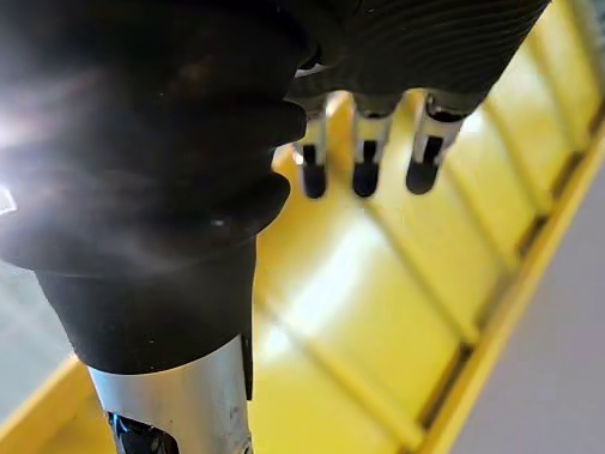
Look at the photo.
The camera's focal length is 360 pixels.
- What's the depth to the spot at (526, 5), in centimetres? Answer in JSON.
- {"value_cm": 7.4}
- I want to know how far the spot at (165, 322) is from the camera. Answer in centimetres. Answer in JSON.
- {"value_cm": 7.0}
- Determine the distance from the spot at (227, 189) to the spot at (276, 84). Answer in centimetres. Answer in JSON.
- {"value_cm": 2.1}
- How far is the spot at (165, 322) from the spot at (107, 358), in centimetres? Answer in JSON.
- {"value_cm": 1.5}
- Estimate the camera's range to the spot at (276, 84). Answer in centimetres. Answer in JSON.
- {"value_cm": 6.5}
